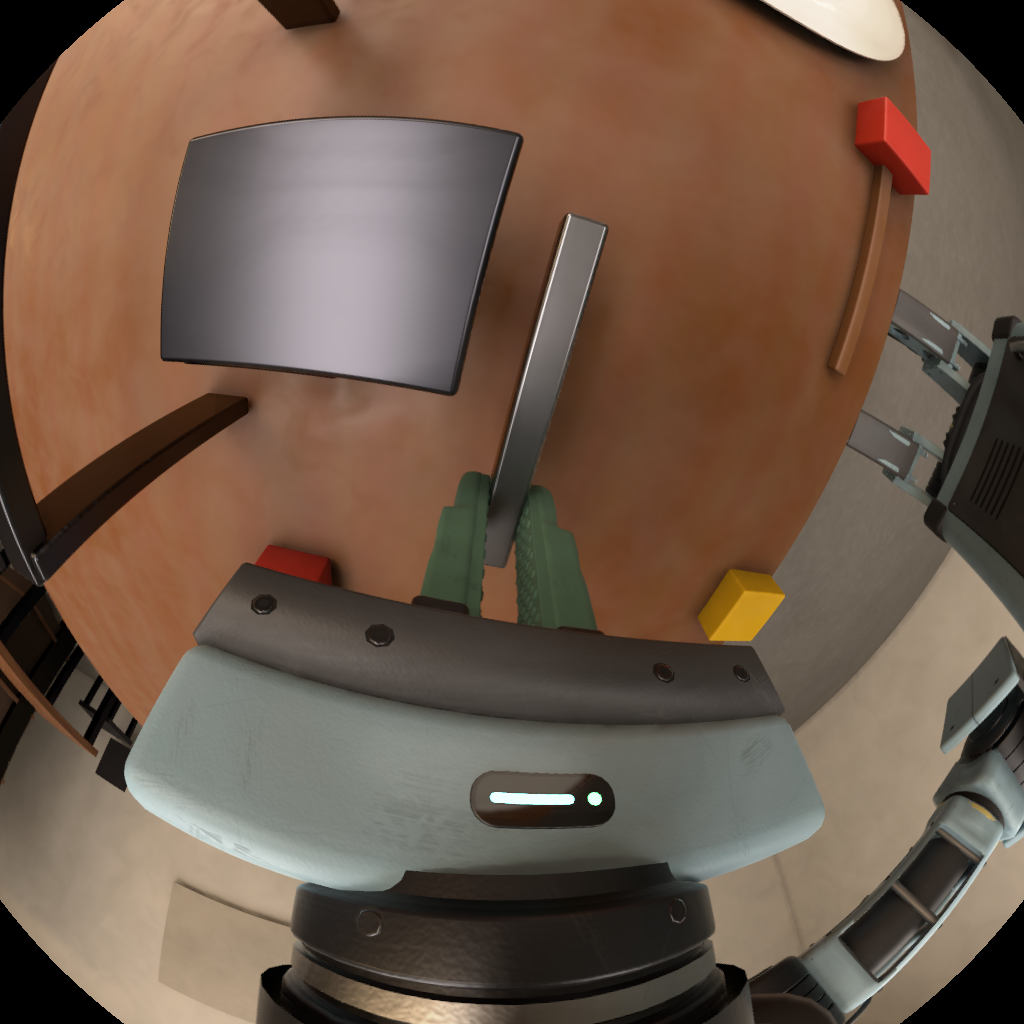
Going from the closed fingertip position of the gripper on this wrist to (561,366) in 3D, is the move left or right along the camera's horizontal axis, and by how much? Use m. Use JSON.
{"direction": "right", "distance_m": 0.019}

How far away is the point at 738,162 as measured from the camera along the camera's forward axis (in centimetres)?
11.2

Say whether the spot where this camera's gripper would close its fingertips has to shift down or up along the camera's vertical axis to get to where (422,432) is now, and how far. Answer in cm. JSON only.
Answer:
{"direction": "up", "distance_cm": 3.4}

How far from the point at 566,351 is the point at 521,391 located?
0.74 inches

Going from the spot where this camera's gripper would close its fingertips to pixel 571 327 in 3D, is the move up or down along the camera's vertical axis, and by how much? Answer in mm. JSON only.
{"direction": "up", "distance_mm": 51}

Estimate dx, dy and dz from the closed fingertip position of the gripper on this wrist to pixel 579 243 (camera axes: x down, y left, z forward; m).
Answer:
(-0.074, -0.023, -0.060)

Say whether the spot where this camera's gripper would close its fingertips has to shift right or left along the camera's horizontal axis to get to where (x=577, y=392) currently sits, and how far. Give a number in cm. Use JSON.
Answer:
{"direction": "right", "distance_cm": 3.5}

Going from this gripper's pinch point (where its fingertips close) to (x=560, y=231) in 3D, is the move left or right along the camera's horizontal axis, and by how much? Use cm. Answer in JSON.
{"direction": "right", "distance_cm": 1.8}

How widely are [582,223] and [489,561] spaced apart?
0.124 meters

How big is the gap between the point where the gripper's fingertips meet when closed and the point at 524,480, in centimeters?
2.2

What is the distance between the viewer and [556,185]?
12.5 cm

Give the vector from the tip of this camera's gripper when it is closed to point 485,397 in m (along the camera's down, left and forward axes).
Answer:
(-0.049, 0.009, 0.024)

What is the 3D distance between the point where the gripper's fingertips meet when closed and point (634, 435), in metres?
0.084

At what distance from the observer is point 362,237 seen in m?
0.067

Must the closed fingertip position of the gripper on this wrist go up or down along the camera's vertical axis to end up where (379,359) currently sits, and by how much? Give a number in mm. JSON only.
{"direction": "up", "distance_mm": 31}

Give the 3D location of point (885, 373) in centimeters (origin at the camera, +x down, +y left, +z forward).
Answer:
(-51.4, -138.6, 89.0)

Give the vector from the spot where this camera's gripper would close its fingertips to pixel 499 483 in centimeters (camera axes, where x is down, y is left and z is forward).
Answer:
(-0.5, 0.1, -1.9)

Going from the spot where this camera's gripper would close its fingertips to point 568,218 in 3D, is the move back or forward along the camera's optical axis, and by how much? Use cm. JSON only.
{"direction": "back", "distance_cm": 6.3}

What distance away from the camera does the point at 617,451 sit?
194 millimetres
